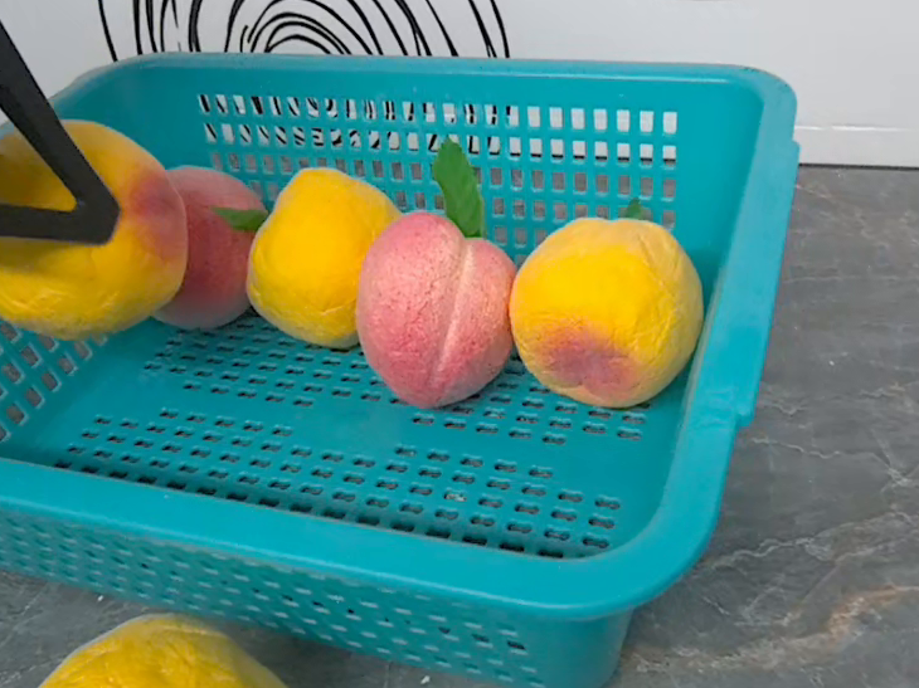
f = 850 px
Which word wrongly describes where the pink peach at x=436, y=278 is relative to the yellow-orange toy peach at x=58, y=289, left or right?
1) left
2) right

1

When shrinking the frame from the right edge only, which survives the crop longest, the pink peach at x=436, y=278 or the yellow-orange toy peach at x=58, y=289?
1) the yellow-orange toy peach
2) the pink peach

1

